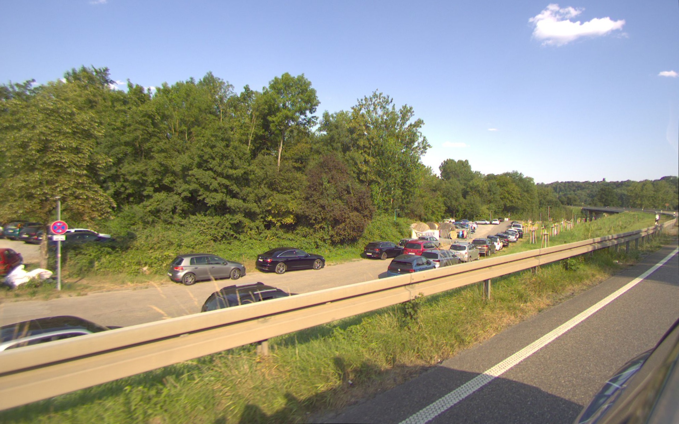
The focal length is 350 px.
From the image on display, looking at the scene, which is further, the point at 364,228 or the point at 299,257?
the point at 364,228

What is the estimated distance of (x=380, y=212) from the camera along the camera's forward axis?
50008 millimetres

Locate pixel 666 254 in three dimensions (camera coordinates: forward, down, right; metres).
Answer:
(11.72, 1.50, 11.05)

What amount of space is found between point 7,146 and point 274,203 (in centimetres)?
1786

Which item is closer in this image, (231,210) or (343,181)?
(231,210)

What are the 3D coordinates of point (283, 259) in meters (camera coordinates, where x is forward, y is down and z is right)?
(22.02, 3.14, -3.25)

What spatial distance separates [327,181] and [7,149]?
68.6 feet

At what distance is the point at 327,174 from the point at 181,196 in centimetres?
1384

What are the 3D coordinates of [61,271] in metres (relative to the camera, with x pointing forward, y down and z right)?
(18.95, 3.30, -14.78)

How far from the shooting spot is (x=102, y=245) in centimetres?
2051

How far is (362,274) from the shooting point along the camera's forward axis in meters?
22.3

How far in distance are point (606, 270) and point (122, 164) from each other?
3274 centimetres

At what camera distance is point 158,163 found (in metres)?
28.8

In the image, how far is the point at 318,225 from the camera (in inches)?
1243

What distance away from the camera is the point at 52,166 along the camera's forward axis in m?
16.2

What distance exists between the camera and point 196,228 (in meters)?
28.7

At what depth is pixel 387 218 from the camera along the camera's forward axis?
1751 inches

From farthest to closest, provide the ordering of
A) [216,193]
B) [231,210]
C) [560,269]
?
[231,210] → [216,193] → [560,269]

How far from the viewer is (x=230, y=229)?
2857 cm

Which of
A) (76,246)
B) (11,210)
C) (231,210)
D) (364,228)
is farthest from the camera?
(364,228)

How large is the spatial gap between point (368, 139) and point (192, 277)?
113ft

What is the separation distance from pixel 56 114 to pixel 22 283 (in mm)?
7556
